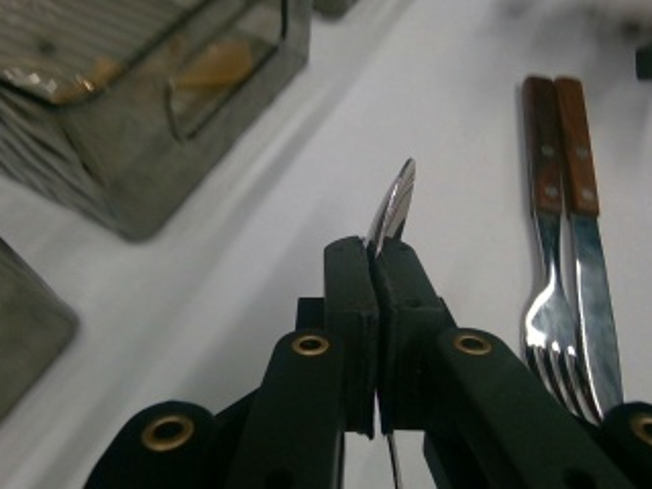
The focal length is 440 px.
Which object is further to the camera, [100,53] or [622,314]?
[100,53]

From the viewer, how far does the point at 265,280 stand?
18.6 cm

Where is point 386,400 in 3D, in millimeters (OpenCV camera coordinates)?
(11, 28, 81)

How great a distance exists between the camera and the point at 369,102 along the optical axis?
24.7 cm

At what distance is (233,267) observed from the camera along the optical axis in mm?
187

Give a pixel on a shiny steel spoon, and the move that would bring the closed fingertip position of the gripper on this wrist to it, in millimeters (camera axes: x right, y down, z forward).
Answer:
(392, 204), offset (9, -18, 6)

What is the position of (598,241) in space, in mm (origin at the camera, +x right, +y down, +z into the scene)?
(126, -1, 204)

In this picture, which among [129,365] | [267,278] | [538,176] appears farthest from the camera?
[538,176]

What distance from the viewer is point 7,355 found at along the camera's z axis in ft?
0.448

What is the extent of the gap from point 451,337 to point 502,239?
0.149m

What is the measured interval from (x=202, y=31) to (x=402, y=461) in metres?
0.168

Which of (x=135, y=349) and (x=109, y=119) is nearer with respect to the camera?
(x=109, y=119)

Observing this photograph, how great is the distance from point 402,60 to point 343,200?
11.5 centimetres

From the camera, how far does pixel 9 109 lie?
13.6cm

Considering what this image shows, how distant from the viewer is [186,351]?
16.8 centimetres

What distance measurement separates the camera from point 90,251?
0.608ft

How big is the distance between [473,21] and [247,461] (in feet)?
1.053

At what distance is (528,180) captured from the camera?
22.7cm
